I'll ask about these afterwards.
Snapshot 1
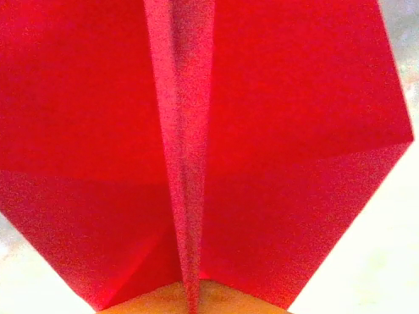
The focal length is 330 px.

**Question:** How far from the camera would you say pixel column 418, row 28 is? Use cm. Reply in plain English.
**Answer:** The distance between the lens and pixel column 418, row 28 is 12.2 centimetres.

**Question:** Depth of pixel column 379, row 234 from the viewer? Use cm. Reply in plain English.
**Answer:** Relative to the camera, pixel column 379, row 234 sits at a depth of 14.2 centimetres.

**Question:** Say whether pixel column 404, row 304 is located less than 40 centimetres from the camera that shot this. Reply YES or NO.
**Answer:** YES

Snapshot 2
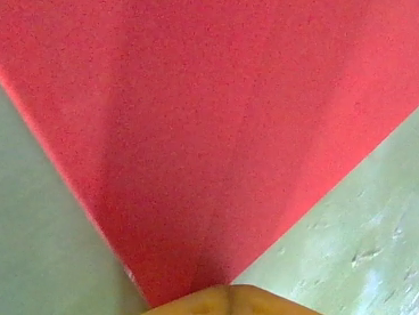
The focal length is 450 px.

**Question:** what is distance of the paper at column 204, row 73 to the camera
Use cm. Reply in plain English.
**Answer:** The distance from the camera to the paper at column 204, row 73 comes out to 7.7 centimetres.

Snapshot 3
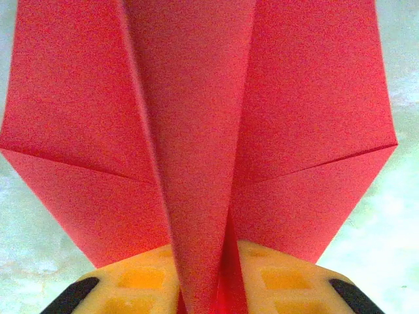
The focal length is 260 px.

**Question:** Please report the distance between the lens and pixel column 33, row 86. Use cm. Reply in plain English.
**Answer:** By my estimate, pixel column 33, row 86 is 7.5 centimetres from the camera.

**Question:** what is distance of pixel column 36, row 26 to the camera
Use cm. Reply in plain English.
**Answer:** From the lens, pixel column 36, row 26 is about 7.0 centimetres away.

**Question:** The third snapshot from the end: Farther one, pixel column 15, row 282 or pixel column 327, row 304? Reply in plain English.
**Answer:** Given pixel column 15, row 282 and pixel column 327, row 304, the farther one from the lens is pixel column 327, row 304.

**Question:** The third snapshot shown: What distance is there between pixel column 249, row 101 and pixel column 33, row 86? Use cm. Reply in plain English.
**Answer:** The distance from pixel column 249, row 101 to pixel column 33, row 86 is 6.4 centimetres.

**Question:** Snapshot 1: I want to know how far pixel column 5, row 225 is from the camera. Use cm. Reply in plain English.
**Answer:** The camera is separated from pixel column 5, row 225 by 10.8 centimetres.

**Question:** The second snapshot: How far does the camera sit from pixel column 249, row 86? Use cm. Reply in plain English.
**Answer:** From where the picture was taken, pixel column 249, row 86 is about 8.3 centimetres away.

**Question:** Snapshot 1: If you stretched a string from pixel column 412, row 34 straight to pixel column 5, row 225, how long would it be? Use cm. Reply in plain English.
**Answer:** The real-world distance between pixel column 412, row 34 and pixel column 5, row 225 is approximately 15.6 centimetres.

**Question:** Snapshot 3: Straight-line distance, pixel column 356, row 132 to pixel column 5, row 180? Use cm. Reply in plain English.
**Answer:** As the crow flies, pixel column 356, row 132 to pixel column 5, row 180 is 11.6 centimetres.

